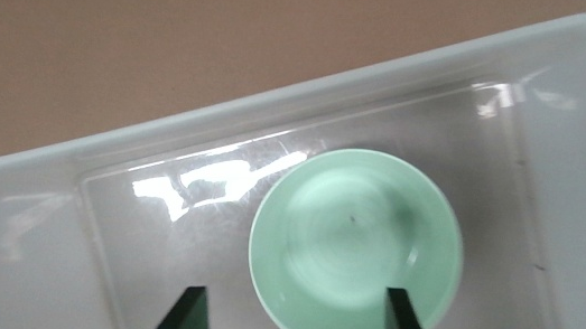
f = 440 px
What is the distance between the camera and the mint-green bowl @ column 353, row 225? Give it in centimetres. Round it.
Its depth is about 29 centimetres.
How should I move — left/right, up/down — so the gripper aims at the mint-green bowl @ column 353, row 225? Give it in centimetres. Round it.
Adjust 3 centimetres right and 1 centimetre up.
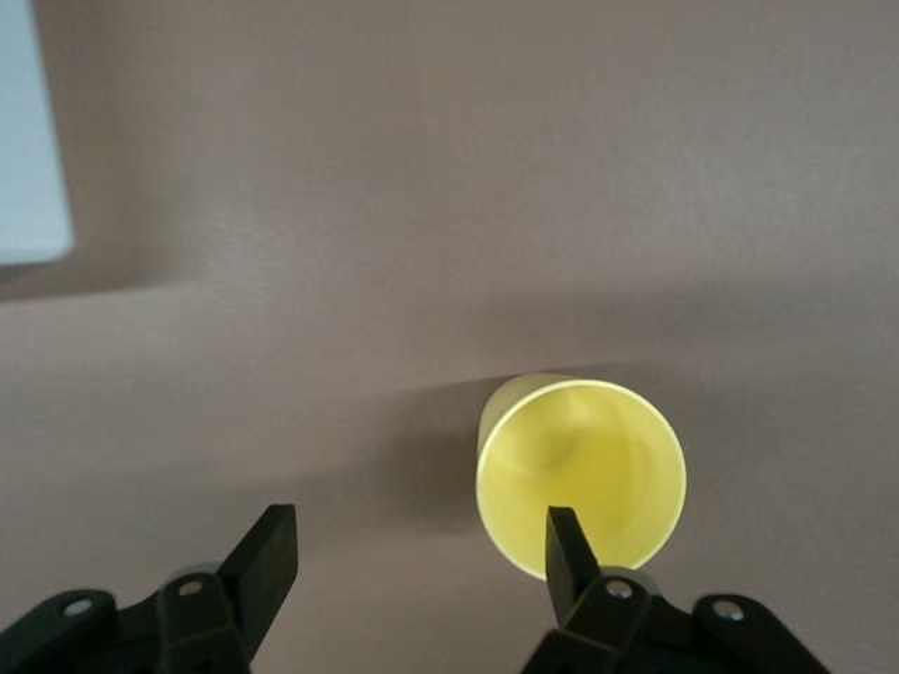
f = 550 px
What is the distance between the camera and the yellow cup @ column 585, row 445? Give it in centimetres. Round it.
Its depth is about 27 centimetres.
How should I move — left/right, up/down — so the gripper aims at the yellow cup @ column 585, row 445? Give it in centimetres. Round it.
Adjust 8 centimetres right and 0 centimetres up.
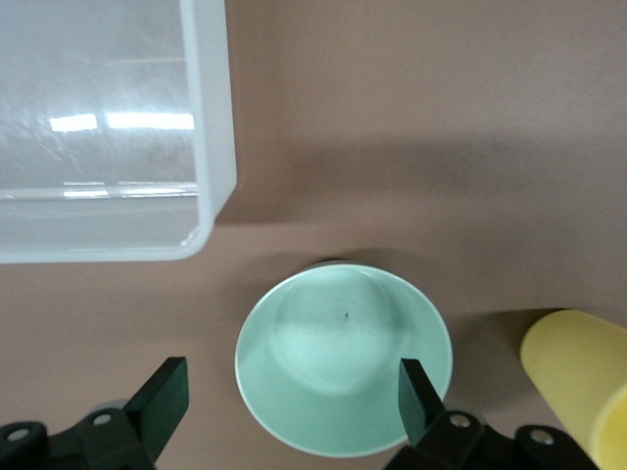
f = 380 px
What is the distance between the camera and the mint-green bowl @ column 323, row 343? Give it in centimetres. Round it.
Its depth is about 25 centimetres.
